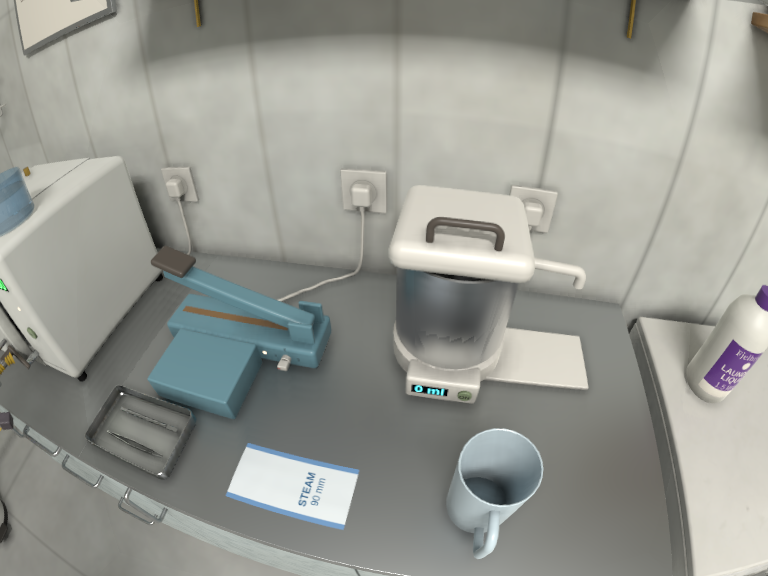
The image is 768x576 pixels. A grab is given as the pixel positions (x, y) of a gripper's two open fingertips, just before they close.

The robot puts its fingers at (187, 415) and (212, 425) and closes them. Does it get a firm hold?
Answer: No

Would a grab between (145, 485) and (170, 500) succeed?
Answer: No

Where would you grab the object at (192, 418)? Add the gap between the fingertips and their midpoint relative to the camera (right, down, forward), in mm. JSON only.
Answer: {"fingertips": [[166, 449], [191, 461]], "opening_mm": 51, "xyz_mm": [-305, 249, 491]}

